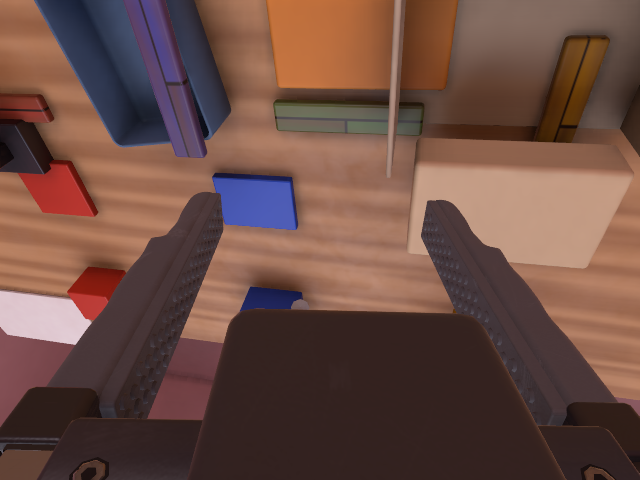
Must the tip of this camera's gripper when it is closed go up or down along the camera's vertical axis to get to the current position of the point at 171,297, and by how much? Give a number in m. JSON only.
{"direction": "down", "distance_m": 0.025}

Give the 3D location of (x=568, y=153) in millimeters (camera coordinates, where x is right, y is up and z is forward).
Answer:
(173, 60, 289)

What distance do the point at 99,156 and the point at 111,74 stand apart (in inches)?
4.56

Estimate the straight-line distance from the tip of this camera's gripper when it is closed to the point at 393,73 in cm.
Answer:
12.7

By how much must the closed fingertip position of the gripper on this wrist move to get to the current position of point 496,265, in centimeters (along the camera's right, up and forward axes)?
(5.0, -1.8, -4.6)

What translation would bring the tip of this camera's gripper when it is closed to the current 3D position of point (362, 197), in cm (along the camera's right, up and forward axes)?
(4.2, 3.3, 25.5)

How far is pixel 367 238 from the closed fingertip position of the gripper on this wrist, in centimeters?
29.5

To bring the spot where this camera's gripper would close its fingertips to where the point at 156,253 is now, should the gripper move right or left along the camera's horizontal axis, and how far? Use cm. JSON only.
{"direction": "left", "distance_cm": 4.9}

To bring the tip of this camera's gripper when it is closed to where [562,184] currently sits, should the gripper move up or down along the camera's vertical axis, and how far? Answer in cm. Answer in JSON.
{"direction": "up", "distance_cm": 2.8}

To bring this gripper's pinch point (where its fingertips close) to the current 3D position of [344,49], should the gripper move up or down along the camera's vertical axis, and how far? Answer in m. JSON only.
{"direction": "up", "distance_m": 0.138}

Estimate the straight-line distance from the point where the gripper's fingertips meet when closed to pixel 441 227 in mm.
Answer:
47

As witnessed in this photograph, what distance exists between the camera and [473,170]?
288mm

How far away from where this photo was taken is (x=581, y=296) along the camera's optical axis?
0.46 meters

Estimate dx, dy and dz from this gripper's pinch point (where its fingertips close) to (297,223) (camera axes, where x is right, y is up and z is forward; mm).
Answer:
(-26, 8, 290)

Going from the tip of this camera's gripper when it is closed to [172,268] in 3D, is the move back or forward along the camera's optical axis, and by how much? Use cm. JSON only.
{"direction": "back", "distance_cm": 5.3}

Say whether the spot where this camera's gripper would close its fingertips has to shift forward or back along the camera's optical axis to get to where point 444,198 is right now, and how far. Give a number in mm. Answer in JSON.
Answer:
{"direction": "forward", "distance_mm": 139}

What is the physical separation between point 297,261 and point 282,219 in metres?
0.07

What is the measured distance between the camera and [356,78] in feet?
1.10

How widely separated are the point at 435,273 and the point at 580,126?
0.21 m

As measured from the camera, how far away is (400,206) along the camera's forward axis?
0.42 m
